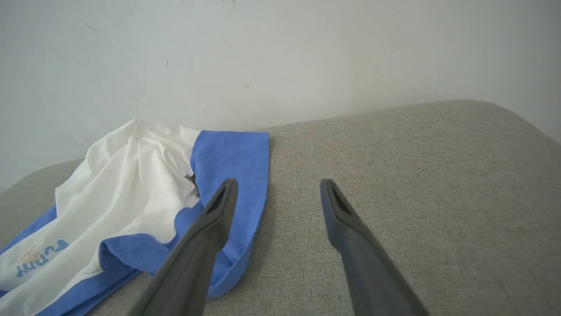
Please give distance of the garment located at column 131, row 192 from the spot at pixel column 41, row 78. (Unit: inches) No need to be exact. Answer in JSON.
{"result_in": 20}
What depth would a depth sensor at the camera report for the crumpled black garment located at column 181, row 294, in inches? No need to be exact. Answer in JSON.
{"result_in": null}
